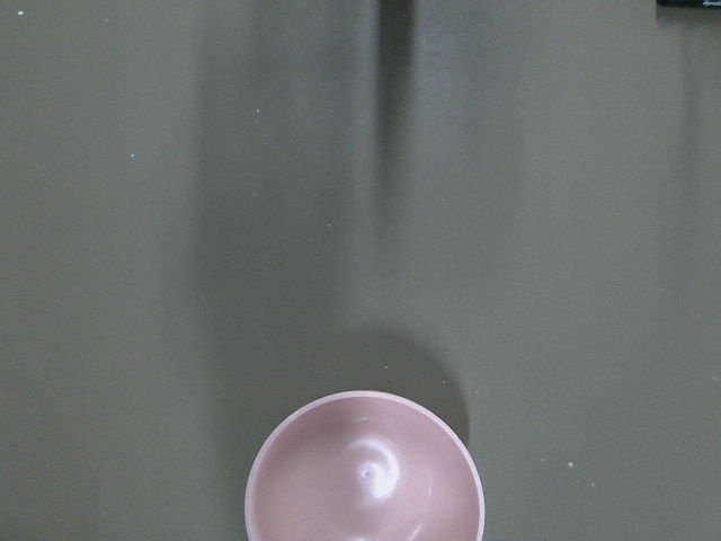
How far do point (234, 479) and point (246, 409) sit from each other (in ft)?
0.16

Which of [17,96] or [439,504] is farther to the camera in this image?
[17,96]

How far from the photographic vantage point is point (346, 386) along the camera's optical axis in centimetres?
35.0

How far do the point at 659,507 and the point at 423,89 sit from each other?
12.48 inches

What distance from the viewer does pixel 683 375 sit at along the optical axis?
13.39 inches

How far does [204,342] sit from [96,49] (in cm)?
21.4

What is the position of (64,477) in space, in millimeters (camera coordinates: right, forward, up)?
(-204, 356, -143)

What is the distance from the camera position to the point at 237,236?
35.2 centimetres

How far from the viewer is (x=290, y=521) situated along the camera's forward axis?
329 millimetres

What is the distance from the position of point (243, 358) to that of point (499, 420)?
0.18m

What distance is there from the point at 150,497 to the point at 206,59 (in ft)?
0.98

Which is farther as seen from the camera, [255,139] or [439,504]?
[255,139]

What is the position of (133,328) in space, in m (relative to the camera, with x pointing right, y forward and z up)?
(-0.155, 0.354, -0.041)

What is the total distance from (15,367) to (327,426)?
8.70 inches

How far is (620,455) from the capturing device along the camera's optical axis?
13.47 inches

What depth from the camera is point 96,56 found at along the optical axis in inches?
14.02

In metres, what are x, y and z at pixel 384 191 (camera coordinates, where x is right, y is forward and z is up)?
(0.015, 0.347, 0.052)

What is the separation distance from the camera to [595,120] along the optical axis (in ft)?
1.12

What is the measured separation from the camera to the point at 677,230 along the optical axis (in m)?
0.34

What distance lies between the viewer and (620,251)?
0.34m
